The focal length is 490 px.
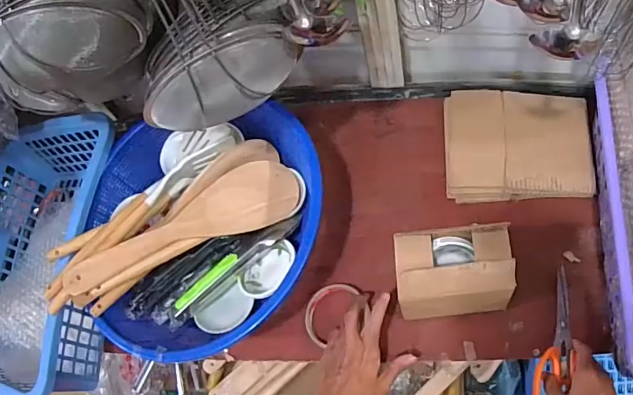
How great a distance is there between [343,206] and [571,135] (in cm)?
34.0

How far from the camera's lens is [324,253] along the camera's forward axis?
67.7 cm

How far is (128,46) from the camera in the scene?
1.334 feet

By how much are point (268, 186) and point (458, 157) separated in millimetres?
258

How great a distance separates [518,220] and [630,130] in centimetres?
21.3

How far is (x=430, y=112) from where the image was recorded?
0.721m

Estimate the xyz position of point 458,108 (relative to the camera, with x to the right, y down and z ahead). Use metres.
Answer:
(0.200, -0.133, 0.677)

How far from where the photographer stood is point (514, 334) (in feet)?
1.786

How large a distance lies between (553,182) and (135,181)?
1.904 feet

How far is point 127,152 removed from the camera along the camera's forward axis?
65.0 centimetres

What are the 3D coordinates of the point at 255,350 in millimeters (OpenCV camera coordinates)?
(-88, 203, 632)

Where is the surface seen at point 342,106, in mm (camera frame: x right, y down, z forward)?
(37, -144, 757)

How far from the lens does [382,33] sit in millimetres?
611

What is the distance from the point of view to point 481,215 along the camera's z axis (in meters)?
0.638

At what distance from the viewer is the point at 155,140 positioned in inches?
26.37

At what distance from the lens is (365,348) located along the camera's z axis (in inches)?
20.79

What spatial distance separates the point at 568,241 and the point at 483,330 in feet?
0.568
